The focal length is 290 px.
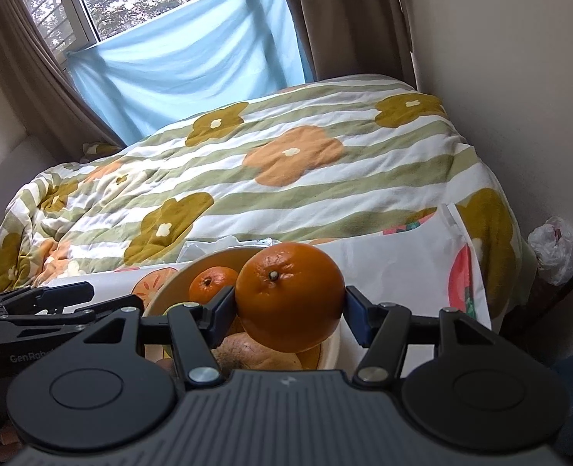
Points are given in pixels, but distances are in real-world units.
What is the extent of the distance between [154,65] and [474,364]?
1.69m

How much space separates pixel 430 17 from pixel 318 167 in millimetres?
769

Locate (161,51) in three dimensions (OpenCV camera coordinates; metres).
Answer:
(-0.665, -0.951, 1.197)

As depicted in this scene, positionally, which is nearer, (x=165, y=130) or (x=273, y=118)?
(x=273, y=118)

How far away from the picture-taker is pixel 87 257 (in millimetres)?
778

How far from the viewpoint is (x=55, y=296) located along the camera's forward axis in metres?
0.18

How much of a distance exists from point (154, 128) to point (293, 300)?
171.6cm

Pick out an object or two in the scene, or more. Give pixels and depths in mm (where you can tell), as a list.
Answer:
- smaller orange (210,285)
- large orange (289,296): 117 mm
- cream bowl (332,351): 200 mm
- brownish fruit (253,356): 174 mm

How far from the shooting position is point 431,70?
93.4 centimetres

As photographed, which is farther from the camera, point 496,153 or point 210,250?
point 496,153

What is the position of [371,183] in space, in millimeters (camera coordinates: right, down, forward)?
(190, -110, 621)

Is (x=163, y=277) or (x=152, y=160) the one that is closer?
(x=163, y=277)

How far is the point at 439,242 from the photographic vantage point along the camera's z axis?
253 millimetres

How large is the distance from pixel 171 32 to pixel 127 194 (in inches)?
35.70

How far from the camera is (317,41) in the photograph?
3.535 ft

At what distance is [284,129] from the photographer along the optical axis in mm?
898

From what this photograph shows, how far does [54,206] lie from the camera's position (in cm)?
100.1

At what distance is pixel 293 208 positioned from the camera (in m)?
0.65
